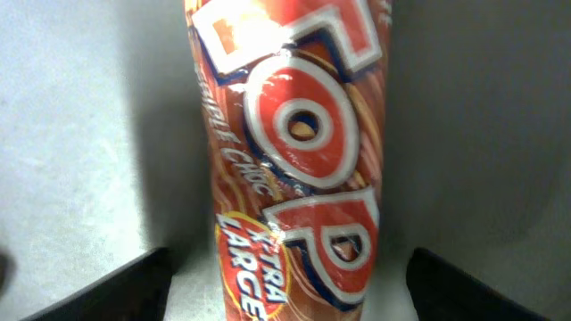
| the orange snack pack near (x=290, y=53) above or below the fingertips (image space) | above |
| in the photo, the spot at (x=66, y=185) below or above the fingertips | above |
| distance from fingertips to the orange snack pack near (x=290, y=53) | 2.6 inches |
